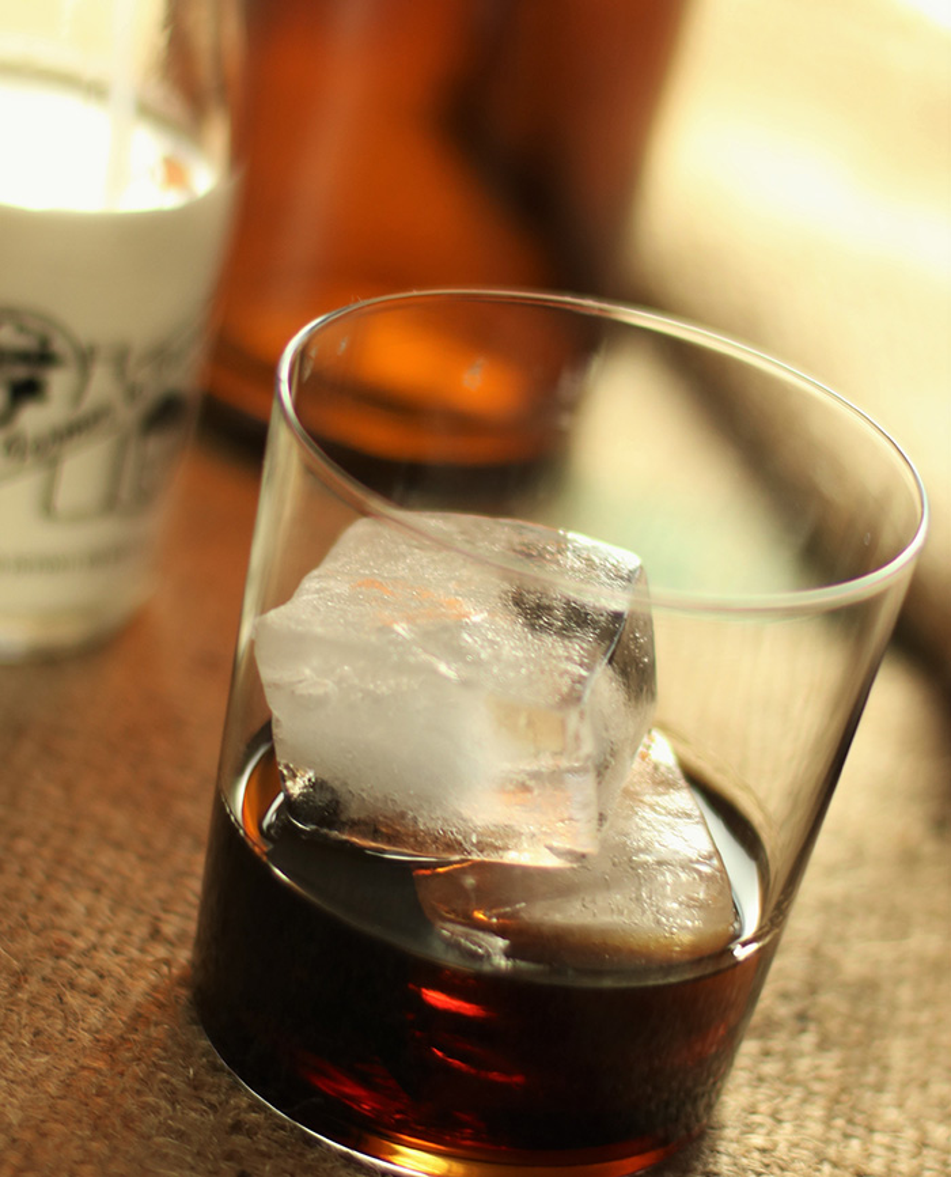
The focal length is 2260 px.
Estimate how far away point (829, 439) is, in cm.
33.6
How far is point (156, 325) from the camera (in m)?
0.396
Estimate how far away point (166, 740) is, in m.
0.402
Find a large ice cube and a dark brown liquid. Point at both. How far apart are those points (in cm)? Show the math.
Large ice cube: pixel (461, 687), depth ≈ 28.8 cm
Dark brown liquid: pixel (447, 1018), depth ≈ 29.6 cm
Offset in the image plane ≈ 4.4 cm
Depth offset = 29.6 - 28.8 = 0.8 cm
Straight-line distance = √(offset in the image plane² + depth offset²) = √(4.4² + 0.8²) = 4.5 cm
